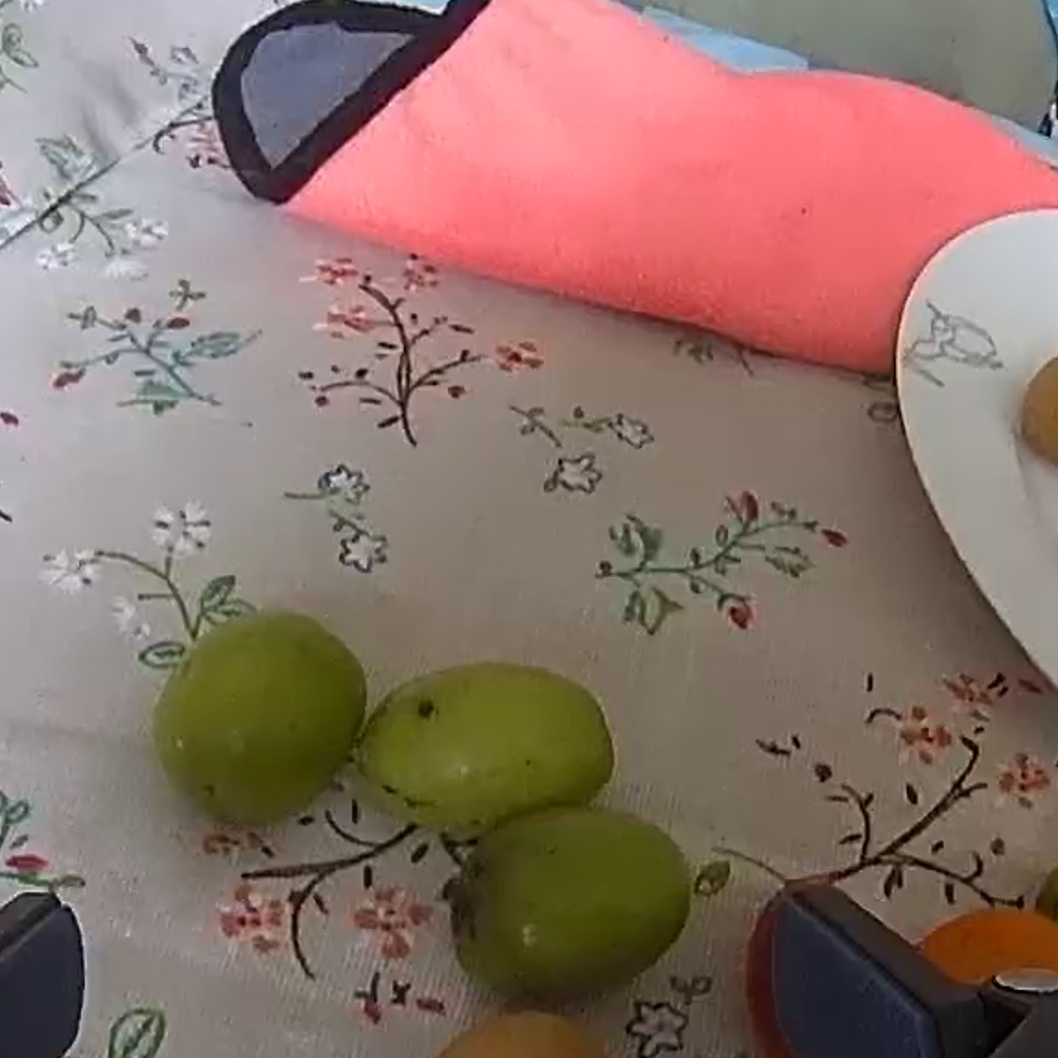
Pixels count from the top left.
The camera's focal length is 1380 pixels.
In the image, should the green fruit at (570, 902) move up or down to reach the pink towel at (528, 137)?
Up
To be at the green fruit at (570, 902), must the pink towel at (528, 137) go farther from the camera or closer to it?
Closer
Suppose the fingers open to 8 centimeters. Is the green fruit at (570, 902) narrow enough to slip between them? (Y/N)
Y
